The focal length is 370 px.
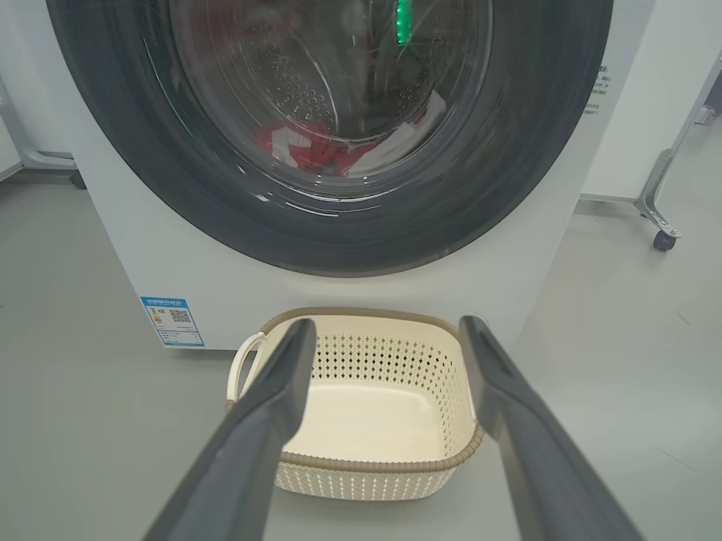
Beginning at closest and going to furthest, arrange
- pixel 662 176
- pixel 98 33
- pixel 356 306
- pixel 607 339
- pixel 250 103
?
1. pixel 98 33
2. pixel 250 103
3. pixel 356 306
4. pixel 607 339
5. pixel 662 176

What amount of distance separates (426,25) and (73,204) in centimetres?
104.5

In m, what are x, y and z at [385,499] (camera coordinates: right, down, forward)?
(0.028, 0.261, 0.400)

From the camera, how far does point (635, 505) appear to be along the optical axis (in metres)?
0.433

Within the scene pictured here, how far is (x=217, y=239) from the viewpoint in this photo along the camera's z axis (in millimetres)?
428

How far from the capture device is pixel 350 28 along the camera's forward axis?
397 mm

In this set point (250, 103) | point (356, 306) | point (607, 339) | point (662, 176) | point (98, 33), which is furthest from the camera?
point (662, 176)

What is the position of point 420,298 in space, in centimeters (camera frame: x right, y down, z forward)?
(8.5, 4.1, 51.3)

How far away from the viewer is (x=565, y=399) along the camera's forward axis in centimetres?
56.9

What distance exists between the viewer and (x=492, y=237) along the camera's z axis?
1.467 feet

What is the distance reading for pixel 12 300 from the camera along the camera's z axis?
703 millimetres

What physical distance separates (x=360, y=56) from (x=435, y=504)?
0.541 metres

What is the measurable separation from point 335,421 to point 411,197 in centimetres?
33.4

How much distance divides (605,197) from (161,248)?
115.8 cm

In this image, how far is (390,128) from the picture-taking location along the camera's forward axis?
0.450 metres

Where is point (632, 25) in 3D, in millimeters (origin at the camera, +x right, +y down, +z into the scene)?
(241, -218, 309)

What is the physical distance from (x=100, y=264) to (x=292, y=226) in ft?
2.034

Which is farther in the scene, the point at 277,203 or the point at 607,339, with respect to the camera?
the point at 607,339

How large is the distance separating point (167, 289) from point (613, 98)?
0.578 meters

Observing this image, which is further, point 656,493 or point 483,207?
point 656,493

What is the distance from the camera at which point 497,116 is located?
344mm

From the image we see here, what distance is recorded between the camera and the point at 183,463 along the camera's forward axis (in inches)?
18.54
